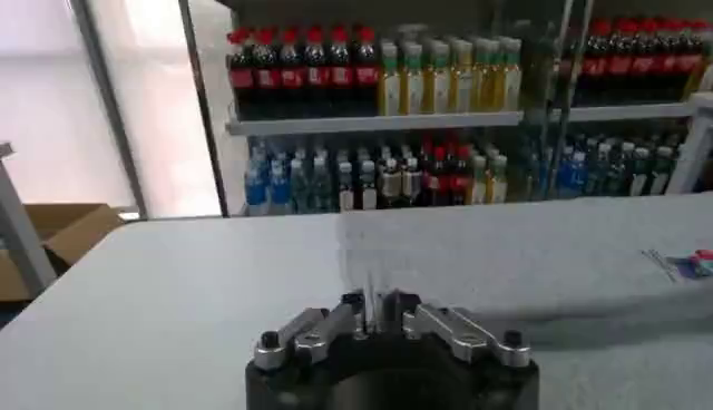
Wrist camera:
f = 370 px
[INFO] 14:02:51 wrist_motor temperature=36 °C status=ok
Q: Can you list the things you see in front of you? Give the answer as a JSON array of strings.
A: ["gripper", "white table", "shelves", "bottles of dark drink with red caps", "bottles of yellow drink", "bottles with blue labels", "cardboard box", "small colourful item on the table"]
Q: distance the surface at (462, 282) and the surface at (246, 272)
Give it in centimetres. Number only.
A: 17.8
Q: Any idea how far the surface at (169, 349) is from the point at (535, 267) (centimetres)? Number only.
A: 28.2
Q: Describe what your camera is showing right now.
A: My gripper is over a mostly empty white table, with shelves of bottled drinks behind it and a cardboard box off to the left.
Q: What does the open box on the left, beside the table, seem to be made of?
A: It seems to be made of brown cardboard.
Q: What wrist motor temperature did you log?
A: 36 °C
Q: How much distance separates the camera from the surface at (497, 52) (centimetres)? Number only.
A: 105.8
Q: I need to know: is the surface at (459, 231) nearer the camera than the point at (535, 267) is?
A: nope
